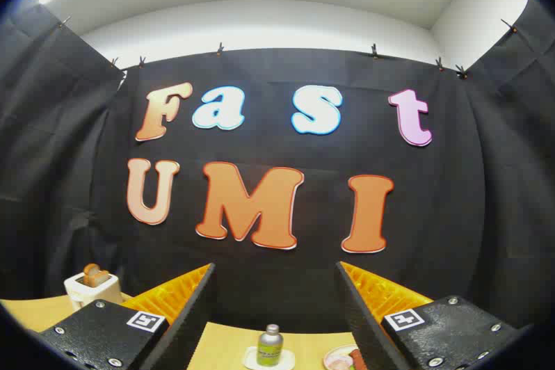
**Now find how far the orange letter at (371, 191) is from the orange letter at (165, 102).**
~0.985 m

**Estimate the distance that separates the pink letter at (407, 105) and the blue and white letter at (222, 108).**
They're about 0.776 m apart.

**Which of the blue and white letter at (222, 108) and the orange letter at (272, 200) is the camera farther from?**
Probably the blue and white letter.

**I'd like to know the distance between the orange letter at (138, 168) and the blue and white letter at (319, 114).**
0.805 m

